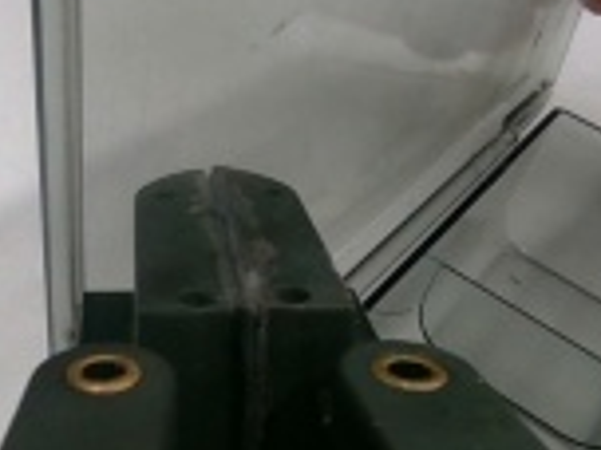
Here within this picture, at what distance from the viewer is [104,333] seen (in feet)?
0.299

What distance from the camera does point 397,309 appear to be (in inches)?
9.12

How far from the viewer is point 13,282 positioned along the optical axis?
19.9cm

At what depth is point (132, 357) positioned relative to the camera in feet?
0.259

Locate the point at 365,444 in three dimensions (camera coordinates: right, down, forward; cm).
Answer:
(0.5, 1.8, 7.2)

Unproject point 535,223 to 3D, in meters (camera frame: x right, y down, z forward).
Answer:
(0.072, 0.000, 0.285)

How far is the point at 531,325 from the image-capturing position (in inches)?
9.56

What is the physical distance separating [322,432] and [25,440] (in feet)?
0.100

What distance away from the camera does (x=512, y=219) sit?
282 millimetres

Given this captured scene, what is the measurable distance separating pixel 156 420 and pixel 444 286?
182 millimetres

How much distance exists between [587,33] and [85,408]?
1.291 feet

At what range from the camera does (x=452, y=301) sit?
0.790 ft

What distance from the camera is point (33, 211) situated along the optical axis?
0.723 ft

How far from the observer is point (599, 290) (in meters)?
0.265

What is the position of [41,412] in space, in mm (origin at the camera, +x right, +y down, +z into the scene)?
(-22, 16, 69)
